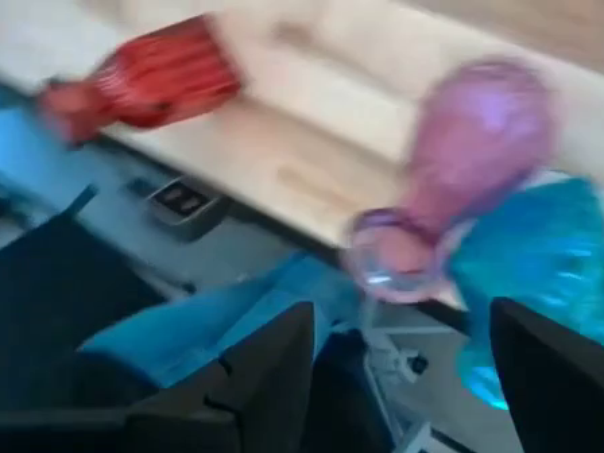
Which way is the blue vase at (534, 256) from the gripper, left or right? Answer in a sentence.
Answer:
From the hand's current position, the blue vase at (534, 256) is to the right.
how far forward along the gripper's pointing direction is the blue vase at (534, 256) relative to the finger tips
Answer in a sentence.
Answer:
The blue vase at (534, 256) lies ahead of the gripper tips, along the gripper axis, by 0.070 meters.
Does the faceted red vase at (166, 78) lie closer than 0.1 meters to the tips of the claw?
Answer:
no
